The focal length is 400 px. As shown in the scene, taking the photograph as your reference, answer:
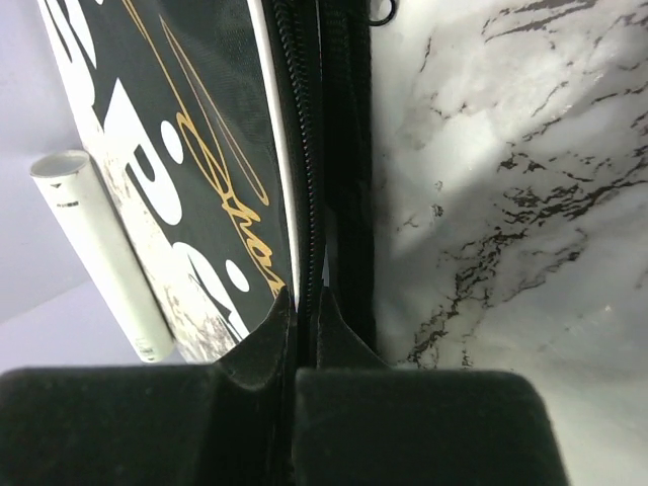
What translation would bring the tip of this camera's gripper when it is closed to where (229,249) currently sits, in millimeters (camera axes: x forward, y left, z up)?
(97, 54, 17)

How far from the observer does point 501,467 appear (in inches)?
1.15

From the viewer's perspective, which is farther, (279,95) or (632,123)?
(279,95)

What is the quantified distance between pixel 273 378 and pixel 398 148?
0.250 ft

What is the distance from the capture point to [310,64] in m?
0.107

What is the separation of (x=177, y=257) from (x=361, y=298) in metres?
0.276

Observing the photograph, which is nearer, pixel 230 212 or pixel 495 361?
pixel 495 361

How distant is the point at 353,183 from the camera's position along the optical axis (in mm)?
134

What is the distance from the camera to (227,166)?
0.609ft

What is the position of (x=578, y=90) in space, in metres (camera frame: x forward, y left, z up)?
(0.076, -0.049, 0.030)

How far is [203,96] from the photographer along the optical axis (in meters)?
0.169

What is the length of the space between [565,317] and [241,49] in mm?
123

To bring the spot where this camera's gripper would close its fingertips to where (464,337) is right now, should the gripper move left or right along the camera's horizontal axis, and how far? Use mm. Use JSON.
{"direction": "right", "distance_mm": 53}

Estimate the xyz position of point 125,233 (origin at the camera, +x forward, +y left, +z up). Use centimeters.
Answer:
(56.8, 29.0, 1.7)

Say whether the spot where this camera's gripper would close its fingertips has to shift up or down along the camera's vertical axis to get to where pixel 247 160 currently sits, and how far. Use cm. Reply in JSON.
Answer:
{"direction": "up", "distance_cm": 5.5}

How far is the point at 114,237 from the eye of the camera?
553 mm

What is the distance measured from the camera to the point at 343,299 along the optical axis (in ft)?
0.553

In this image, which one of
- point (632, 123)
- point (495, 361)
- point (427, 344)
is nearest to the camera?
point (632, 123)

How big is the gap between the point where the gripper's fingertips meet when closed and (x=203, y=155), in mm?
104

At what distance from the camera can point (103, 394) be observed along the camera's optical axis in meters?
0.033

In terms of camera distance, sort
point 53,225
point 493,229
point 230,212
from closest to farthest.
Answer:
point 493,229 → point 230,212 → point 53,225

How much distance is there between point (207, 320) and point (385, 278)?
0.320m

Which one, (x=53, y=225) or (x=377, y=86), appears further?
(x=53, y=225)

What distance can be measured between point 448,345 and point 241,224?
120 millimetres

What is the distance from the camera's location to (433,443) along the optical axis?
30 mm

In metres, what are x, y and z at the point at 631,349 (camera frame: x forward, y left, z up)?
(0.092, -0.072, -0.025)
